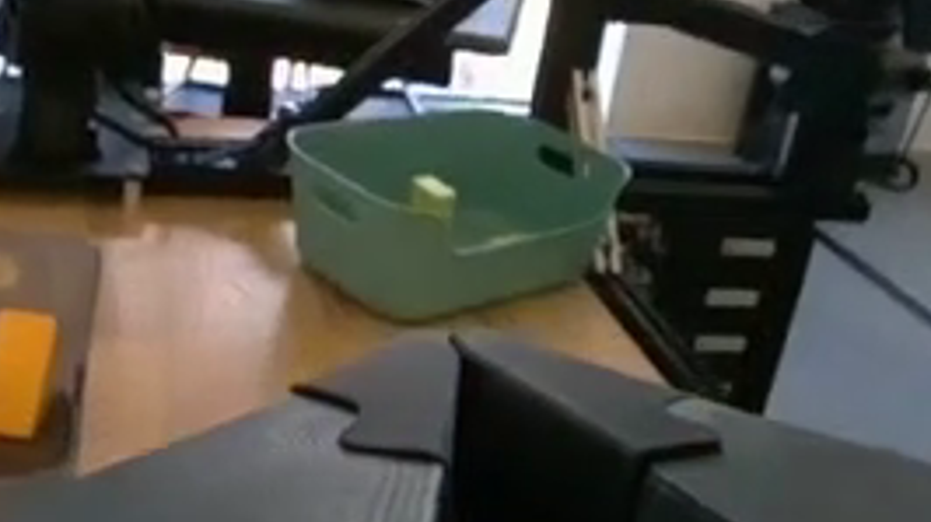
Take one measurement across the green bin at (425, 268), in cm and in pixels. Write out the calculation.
True size: about 21.3 cm
Edge pixels: (295, 230), (612, 200)
Size in the image = sqrt((612 - 295)^2 + (230 - 200)^2) = 318 px
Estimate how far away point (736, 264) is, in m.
0.900
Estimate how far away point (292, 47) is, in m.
1.154
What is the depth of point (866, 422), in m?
2.204
